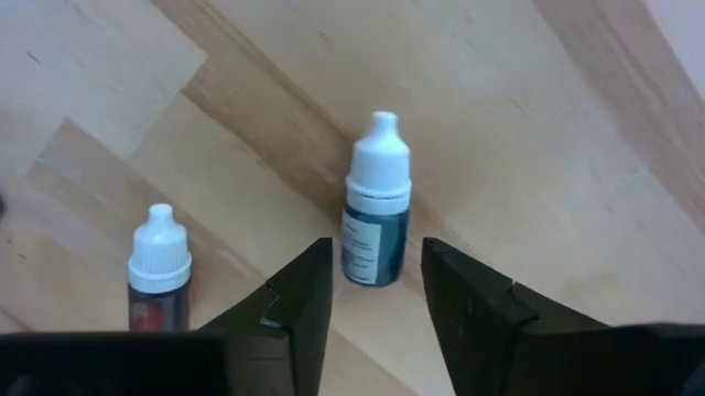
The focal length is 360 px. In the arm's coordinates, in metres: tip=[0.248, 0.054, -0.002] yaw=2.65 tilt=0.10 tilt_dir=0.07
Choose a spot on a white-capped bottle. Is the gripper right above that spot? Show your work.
White-capped bottle: pixel (376, 204)
Spot straight below the gripper: (384, 256)
Error right in the image ≈ -0.003 m
Error up in the image ≈ 0.022 m
Image right, in the arm's axes = (cos(yaw), sin(yaw)) = (cos(2.65), sin(2.65)) = (-0.882, 0.472)
Image up, in the arm's axes = (-sin(yaw), cos(yaw)) = (-0.472, -0.882)
Move = error right · image right + error up · image up = -0.003 · (-0.882, 0.472) + 0.022 · (-0.472, -0.882) = (-0.008, -0.021) m
Goal = tip + move = (0.248, 0.054) + (-0.008, -0.021) = (0.240, 0.033) m
Distance to move = √((-0.008)² + (-0.021)²) = 0.022 m
Lined up (within 0.02 m)? 0.022 ≥ 0.02, so no
